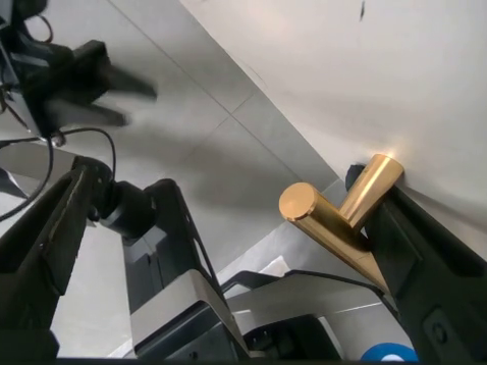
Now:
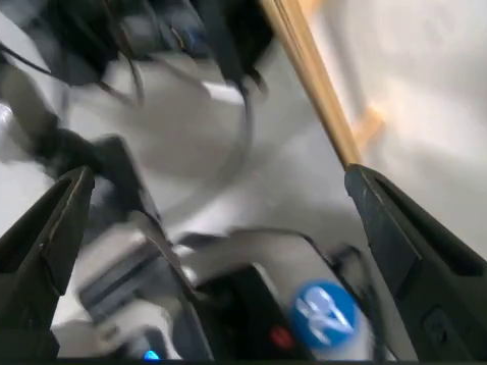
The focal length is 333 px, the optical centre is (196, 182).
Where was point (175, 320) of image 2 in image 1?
out of view
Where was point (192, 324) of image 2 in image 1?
out of view
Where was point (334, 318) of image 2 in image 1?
out of view
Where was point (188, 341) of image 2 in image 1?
out of view
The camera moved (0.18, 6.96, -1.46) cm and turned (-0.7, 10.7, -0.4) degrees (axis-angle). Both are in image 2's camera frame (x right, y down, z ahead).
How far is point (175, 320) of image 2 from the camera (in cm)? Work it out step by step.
Same point in image 1: out of view, so can't triangulate
Depth ≈ 37.2 cm
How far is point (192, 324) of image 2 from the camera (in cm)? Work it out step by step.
Same point in image 1: out of view, so can't triangulate
Depth ≈ 36.5 cm
